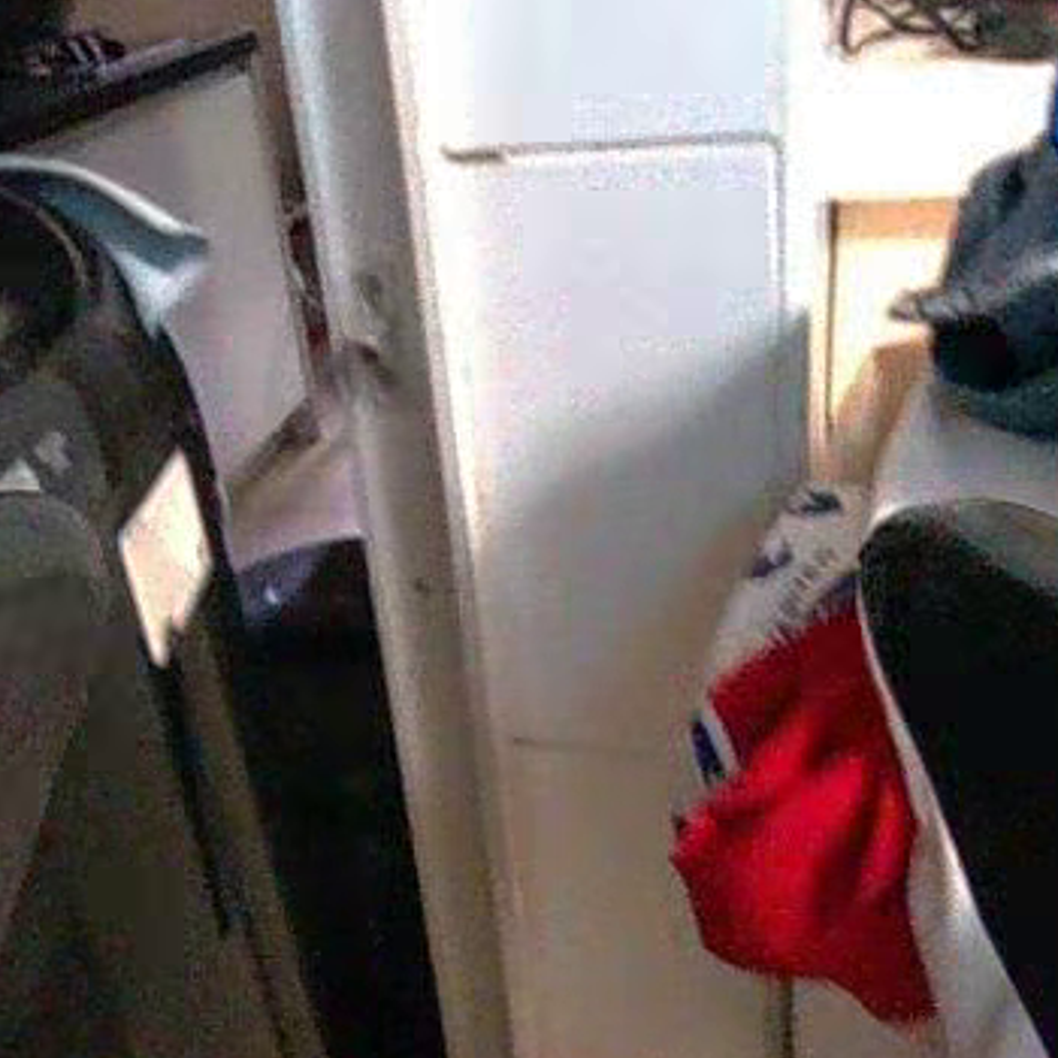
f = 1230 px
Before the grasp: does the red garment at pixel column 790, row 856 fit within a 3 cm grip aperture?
no
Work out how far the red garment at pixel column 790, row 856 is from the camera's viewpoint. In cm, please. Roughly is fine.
It's 31 cm away.
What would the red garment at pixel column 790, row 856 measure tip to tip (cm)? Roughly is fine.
Roughly 9 cm.
